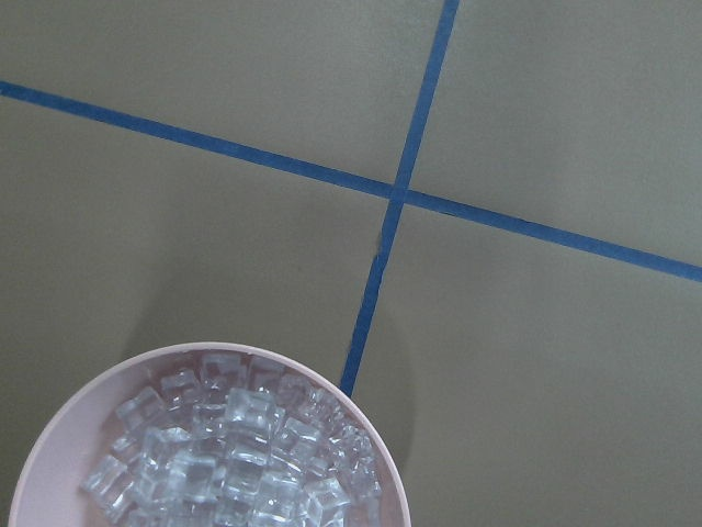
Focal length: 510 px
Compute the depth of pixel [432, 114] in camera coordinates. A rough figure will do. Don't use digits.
Fourteen inches.

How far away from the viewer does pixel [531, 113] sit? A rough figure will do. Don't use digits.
Fourteen inches.

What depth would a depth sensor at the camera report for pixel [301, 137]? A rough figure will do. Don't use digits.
Fourteen inches.

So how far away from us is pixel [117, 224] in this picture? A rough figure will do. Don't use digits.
Fourteen inches.

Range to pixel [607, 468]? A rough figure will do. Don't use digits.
Fourteen inches.

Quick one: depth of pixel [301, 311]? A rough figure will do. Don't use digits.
Fourteen inches.

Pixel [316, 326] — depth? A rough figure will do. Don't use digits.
Fourteen inches.

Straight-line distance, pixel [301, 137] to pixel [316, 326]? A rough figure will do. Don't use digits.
Five inches.

